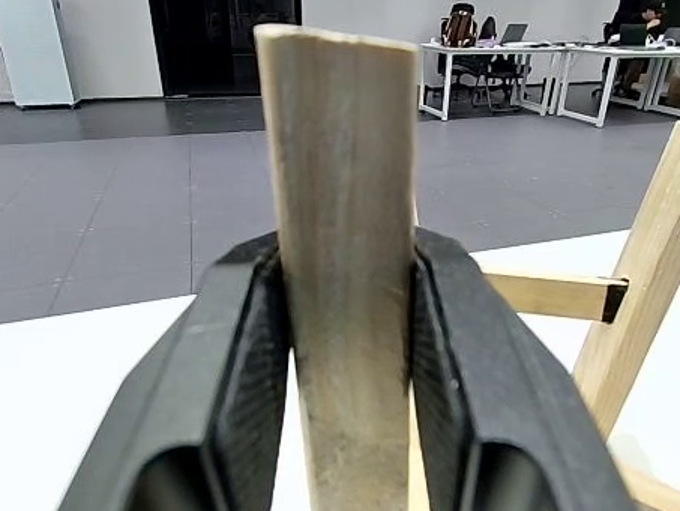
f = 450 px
The depth of the loose leg at (343, 125) is 71 mm.
Looking through the camera, point (267, 474) is about 75 mm away.
The nearer to the camera, of point (312, 310) and point (39, 341), is point (312, 310).
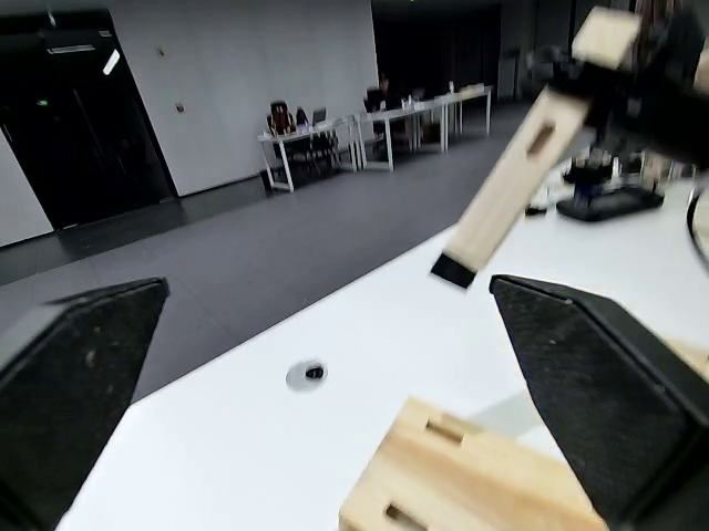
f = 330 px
The depth of point (343, 370) is 488 mm.
Looking through the camera, point (555, 426) is about 72 mm away.
The nearer to the camera, of point (294, 414) and point (235, 512), is point (235, 512).
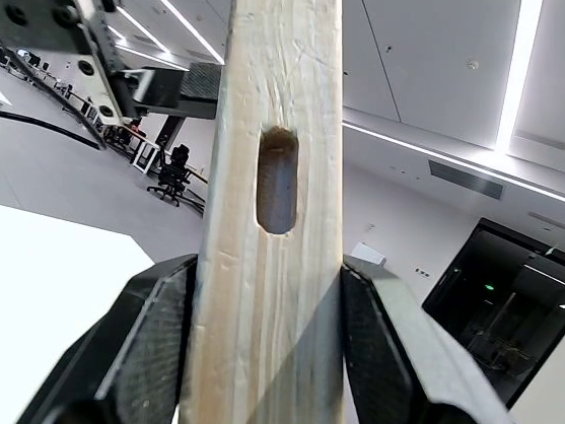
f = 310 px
The depth of point (196, 271) is 85 mm.
Looking through the camera, the wooden leg at (271, 334) is about 76 mm away.
The nearer to the camera, of point (244, 360) and point (220, 114), is point (244, 360).
